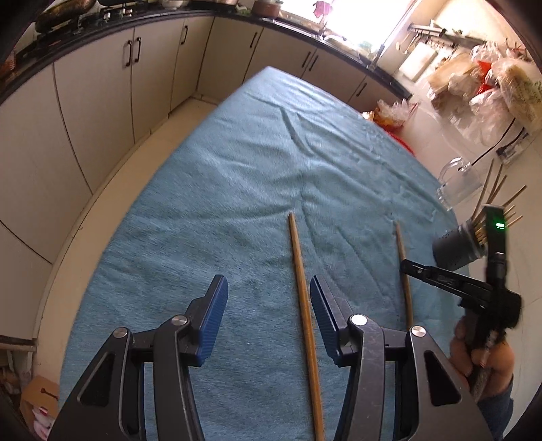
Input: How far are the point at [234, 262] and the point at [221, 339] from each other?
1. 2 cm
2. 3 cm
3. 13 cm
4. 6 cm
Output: 4. 6 cm
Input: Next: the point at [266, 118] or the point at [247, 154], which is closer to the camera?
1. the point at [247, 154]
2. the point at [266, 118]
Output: 1. the point at [247, 154]
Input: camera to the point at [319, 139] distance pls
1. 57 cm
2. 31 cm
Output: 2. 31 cm
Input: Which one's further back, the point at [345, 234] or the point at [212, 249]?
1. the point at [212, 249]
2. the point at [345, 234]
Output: 2. the point at [345, 234]
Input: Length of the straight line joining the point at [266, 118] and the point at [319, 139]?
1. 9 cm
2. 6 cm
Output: 1. 9 cm
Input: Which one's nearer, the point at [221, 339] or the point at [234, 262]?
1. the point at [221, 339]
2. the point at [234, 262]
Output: 1. the point at [221, 339]
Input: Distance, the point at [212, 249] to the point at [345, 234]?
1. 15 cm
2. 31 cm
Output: 1. 15 cm
